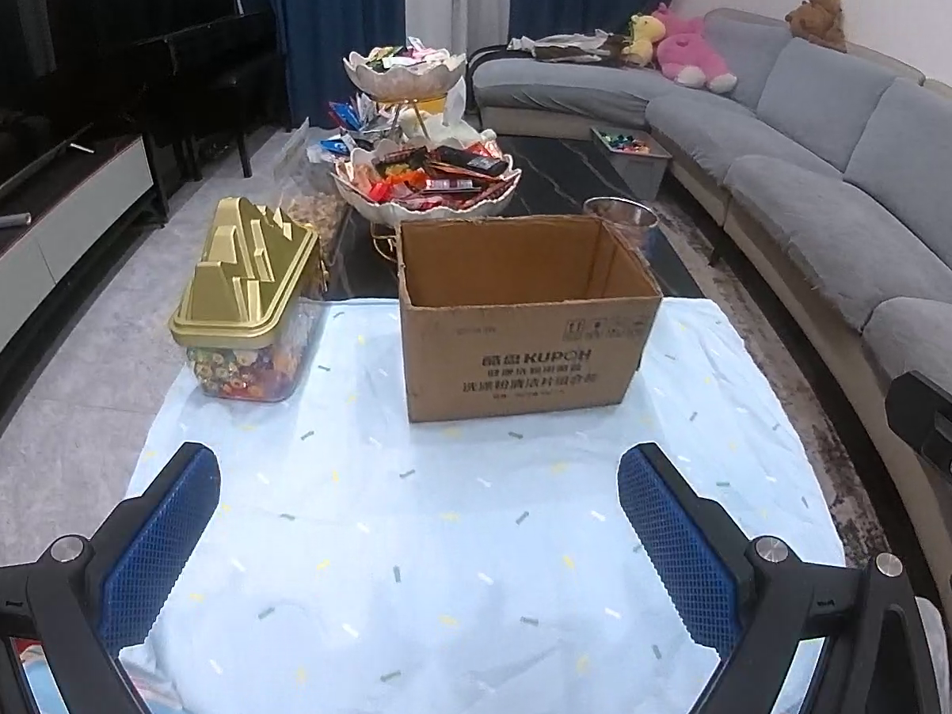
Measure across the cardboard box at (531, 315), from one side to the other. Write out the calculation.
Real size ~ 20.3 cm
Opposite edges: (524, 217), (538, 411)
Size in pixels = sqrt((538 - 524)**2 + (411 - 217)**2) = 195 px
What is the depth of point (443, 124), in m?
0.974
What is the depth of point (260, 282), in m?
0.463
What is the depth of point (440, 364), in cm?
42.7
